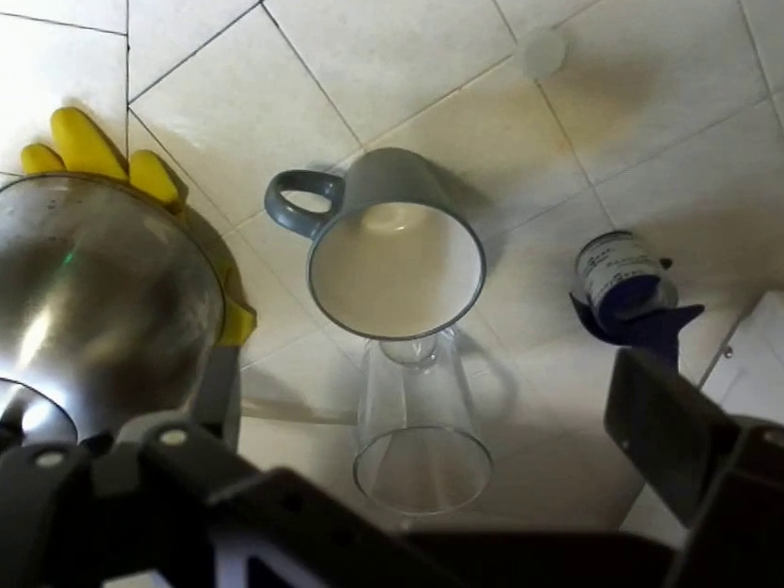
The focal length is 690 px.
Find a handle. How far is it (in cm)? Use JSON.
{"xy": [297, 220], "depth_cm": 42.9}
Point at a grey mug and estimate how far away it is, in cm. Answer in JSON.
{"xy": [396, 260], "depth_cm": 44.0}
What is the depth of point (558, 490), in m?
0.627
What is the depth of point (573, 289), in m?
0.481
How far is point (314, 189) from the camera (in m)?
0.427
